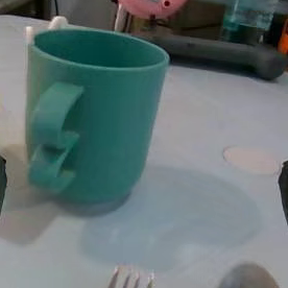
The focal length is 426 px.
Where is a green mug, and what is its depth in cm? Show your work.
Position in the image: (92, 114)
Edges: (26, 103), (152, 131)
Span in the image = sqrt((152 - 26)**2 + (131 - 103)**2) = 129 px
Actual span ~ 7.5 cm
Distance = focal length * actual span / span in the image = 426 * 7.5 / 129 = 24.8 cm
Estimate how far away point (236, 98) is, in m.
0.492
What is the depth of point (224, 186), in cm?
31.6
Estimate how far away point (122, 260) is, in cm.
23.5
